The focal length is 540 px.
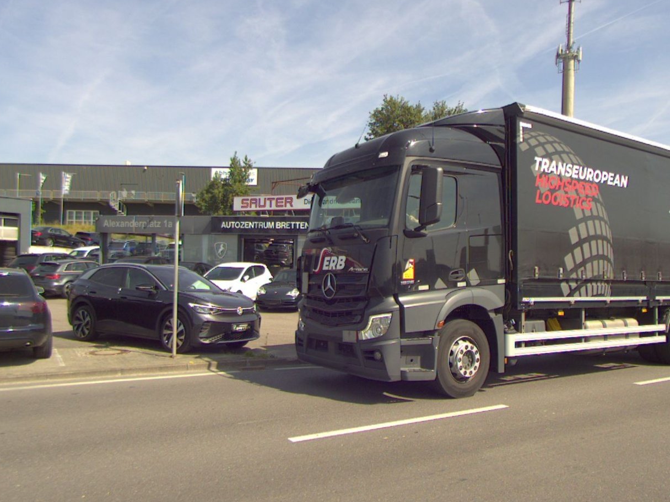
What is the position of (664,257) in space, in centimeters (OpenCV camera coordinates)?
(605, 12, 999)

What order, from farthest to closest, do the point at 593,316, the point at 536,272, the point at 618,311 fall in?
the point at 618,311, the point at 593,316, the point at 536,272

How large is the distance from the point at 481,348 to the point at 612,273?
3.21 meters

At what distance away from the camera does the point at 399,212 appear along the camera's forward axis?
30.2 ft

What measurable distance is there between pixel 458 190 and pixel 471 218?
516mm

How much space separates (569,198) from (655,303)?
313 centimetres

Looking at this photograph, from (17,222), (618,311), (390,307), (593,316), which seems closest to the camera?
(390,307)

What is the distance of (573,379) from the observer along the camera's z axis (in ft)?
26.9

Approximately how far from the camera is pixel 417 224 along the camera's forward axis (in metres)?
7.12

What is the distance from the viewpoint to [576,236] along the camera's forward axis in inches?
329

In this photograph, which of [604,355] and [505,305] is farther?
[604,355]

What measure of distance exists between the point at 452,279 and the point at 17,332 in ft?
21.0

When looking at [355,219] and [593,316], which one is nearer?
[355,219]

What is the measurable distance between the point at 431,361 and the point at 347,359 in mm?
1315

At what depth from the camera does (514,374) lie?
861 centimetres

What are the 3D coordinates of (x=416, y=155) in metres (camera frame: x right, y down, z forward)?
(1.08, -1.20, 7.17)

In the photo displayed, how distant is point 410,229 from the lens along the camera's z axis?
7026mm

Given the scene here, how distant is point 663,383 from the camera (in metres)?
7.88

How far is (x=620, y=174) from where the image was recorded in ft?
30.4

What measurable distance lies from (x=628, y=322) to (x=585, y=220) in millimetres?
2023

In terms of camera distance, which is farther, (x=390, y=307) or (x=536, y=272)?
(x=536, y=272)

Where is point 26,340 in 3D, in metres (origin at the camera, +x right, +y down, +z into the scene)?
(-4.68, 1.31, 8.18)

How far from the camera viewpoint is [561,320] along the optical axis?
8.79m
